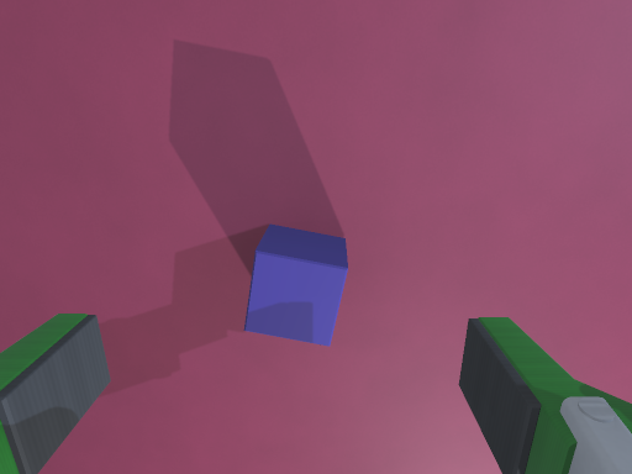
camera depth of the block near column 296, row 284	13.0 cm
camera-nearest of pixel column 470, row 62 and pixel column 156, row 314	pixel column 470, row 62
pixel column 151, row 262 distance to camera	16.6 cm
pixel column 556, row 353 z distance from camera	17.2 cm
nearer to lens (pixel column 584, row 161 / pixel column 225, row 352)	pixel column 584, row 161
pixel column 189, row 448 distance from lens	20.1 cm
